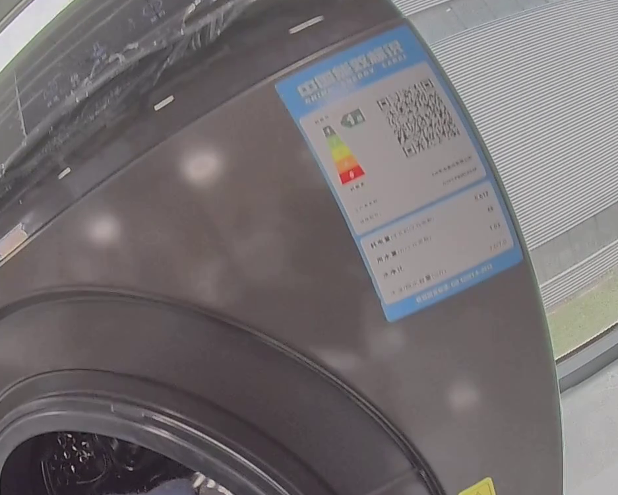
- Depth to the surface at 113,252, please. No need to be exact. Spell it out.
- one hundred forty-five millimetres
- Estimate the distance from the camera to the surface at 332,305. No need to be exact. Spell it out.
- one hundred forty-five millimetres
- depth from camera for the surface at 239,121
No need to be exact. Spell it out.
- one hundred forty-four millimetres
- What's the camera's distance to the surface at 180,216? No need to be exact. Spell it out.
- one hundred forty-five millimetres
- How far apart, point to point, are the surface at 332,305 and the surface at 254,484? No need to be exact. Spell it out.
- one hundred three millimetres
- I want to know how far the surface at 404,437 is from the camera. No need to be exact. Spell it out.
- one hundred forty-seven millimetres
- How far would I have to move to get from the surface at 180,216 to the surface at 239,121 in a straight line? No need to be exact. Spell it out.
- forty-nine millimetres
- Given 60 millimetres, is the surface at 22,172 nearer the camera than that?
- no
